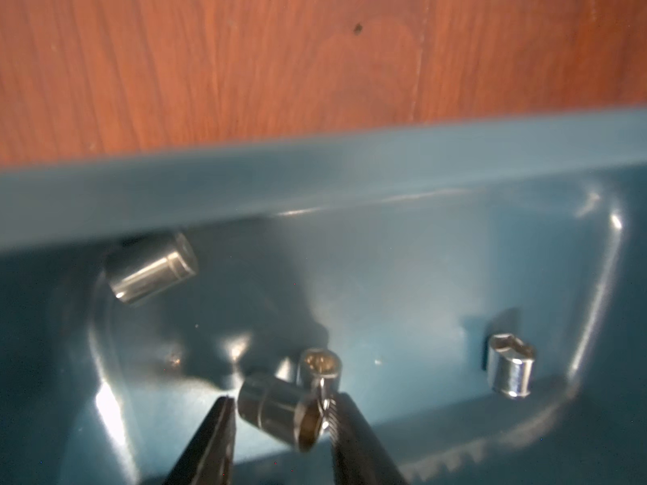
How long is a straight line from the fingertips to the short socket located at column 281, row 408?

8 mm

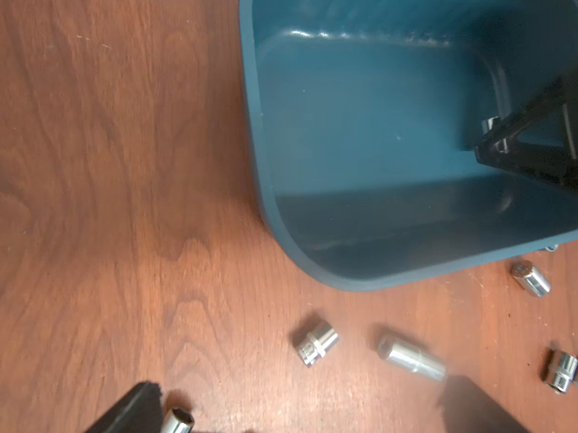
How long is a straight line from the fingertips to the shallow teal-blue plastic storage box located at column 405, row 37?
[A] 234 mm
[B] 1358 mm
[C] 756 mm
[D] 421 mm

[A] 234 mm

